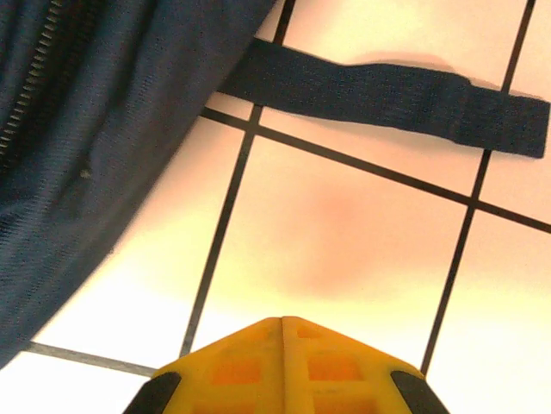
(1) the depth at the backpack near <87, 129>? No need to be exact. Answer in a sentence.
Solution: It's about 10 centimeters away.
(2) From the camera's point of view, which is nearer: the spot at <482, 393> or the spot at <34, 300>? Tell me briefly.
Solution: The spot at <34, 300>, it seems.
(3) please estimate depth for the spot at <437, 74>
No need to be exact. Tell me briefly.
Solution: 14 centimeters from the camera.
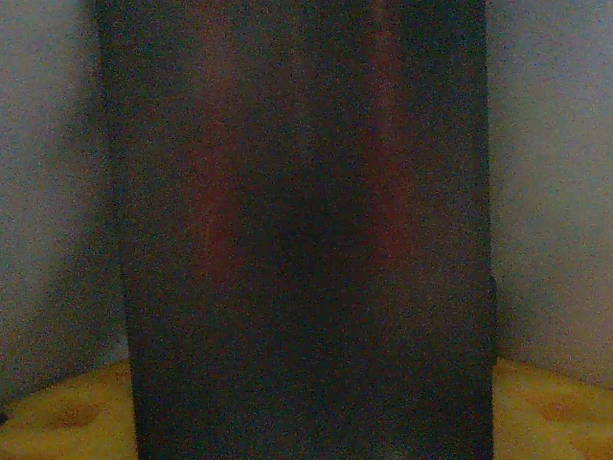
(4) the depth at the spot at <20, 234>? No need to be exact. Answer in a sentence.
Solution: It's about 7 centimeters away.
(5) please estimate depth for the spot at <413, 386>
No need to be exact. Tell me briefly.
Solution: 7 centimeters from the camera.
